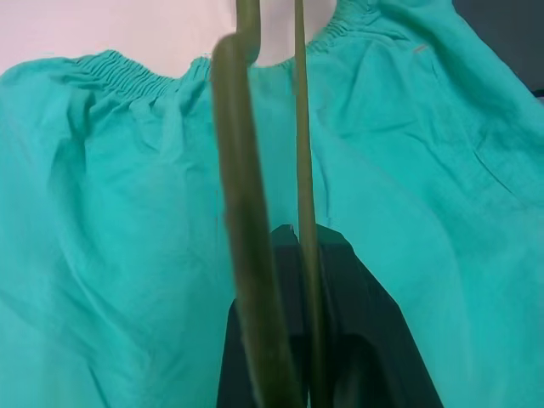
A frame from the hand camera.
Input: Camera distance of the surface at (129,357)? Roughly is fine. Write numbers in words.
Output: six inches
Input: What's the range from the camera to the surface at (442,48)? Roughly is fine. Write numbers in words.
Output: seven inches
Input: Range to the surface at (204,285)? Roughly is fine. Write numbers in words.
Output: six inches
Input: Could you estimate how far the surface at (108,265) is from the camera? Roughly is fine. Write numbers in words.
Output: seven inches
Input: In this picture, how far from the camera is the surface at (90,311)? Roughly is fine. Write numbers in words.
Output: six inches
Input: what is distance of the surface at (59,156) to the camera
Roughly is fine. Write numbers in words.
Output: seven inches
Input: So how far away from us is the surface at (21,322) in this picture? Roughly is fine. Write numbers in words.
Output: seven inches
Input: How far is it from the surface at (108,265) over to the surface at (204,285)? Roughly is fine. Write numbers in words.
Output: two inches
